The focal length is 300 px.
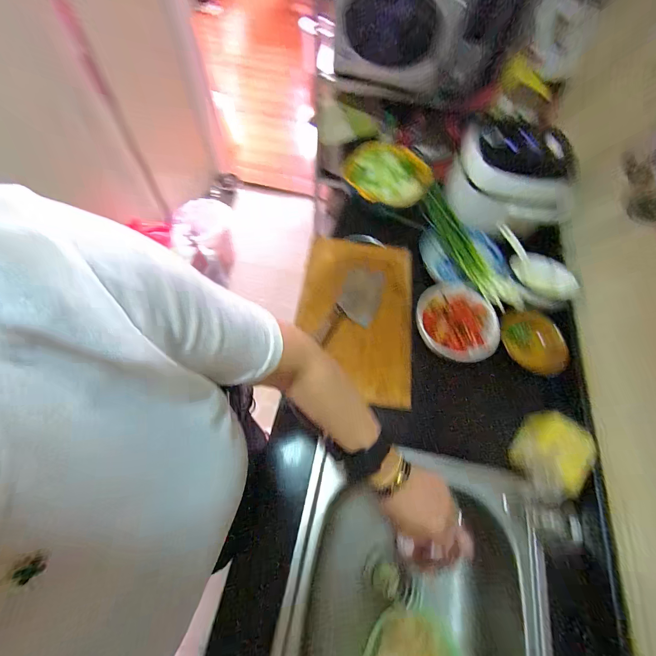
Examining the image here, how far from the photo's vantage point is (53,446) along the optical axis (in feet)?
0.500

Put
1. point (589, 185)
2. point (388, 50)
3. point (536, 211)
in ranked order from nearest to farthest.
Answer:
point (589, 185), point (536, 211), point (388, 50)

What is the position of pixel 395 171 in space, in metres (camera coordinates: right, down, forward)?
(0.172, -0.396, 0.762)

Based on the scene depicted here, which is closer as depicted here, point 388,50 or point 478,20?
point 478,20

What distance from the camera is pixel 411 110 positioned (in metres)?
1.023

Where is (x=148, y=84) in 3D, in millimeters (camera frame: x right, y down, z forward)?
(-722, -977, 1208)

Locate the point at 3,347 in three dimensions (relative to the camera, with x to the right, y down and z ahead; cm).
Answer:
(-14.3, 0.8, 13.2)

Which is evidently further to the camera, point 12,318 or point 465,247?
point 465,247

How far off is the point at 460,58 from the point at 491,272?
2.241 feet

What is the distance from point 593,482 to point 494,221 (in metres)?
0.517

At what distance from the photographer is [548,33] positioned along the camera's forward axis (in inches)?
33.58

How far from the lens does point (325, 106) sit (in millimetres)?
1085

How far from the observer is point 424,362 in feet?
1.986

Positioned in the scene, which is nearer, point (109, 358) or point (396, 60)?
point (109, 358)

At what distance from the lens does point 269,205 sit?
1.826 metres

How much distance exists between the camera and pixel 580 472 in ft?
1.525

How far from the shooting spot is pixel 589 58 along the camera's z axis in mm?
785

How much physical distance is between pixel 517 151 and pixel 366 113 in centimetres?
66.7

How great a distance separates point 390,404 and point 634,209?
0.560 m

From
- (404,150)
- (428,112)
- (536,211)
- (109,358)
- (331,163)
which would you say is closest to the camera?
(109,358)

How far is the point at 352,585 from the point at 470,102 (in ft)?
4.329

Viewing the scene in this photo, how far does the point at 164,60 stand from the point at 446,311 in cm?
135.3

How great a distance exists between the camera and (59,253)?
0.140 meters
